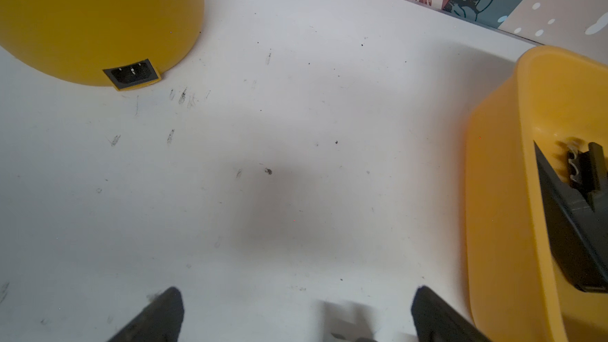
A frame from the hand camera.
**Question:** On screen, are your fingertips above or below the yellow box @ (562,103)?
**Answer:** below

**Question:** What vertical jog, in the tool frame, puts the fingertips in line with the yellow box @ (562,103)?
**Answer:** up: 3.8 cm

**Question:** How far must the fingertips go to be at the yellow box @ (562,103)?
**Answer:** 30.5 cm

